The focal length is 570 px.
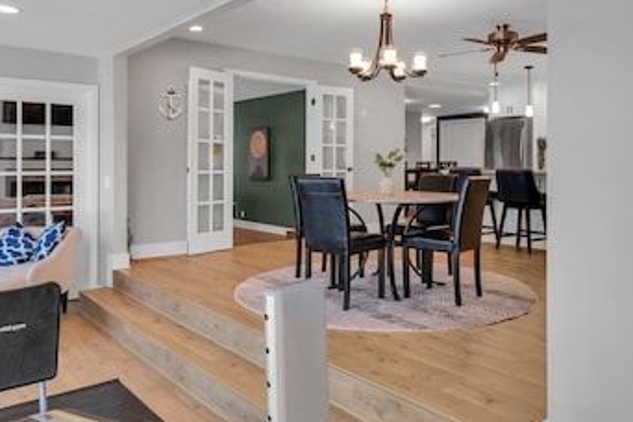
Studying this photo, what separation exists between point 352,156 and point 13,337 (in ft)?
17.5

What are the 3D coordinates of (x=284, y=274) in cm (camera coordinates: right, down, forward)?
(-27, 54, 504)

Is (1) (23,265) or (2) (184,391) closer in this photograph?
(2) (184,391)

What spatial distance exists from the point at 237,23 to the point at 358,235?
7.79 ft

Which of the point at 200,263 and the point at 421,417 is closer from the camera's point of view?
the point at 421,417

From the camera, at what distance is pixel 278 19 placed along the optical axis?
16.2 feet

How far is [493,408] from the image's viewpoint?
7.76 feet

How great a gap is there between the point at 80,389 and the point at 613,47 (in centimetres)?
344

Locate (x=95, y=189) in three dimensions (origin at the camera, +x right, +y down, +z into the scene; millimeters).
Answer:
(-2110, -226, 5568)

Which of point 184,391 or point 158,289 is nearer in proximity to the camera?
point 184,391

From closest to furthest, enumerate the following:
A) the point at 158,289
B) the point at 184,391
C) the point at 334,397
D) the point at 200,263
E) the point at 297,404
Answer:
the point at 297,404
the point at 334,397
the point at 184,391
the point at 158,289
the point at 200,263

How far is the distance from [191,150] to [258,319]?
9.36 ft

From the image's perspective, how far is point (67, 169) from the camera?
562cm

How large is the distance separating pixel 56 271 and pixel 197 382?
1.85 m

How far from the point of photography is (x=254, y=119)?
31.3 ft

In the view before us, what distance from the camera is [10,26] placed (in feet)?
14.6

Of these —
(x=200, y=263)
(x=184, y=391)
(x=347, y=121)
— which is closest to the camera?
(x=184, y=391)

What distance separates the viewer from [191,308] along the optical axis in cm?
412

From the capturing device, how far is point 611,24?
5.18 ft

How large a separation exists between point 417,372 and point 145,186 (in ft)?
12.9

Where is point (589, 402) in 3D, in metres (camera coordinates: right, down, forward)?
(0.82, 0.57, 1.71)

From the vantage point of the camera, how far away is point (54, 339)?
269 cm

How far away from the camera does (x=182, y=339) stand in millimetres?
3948
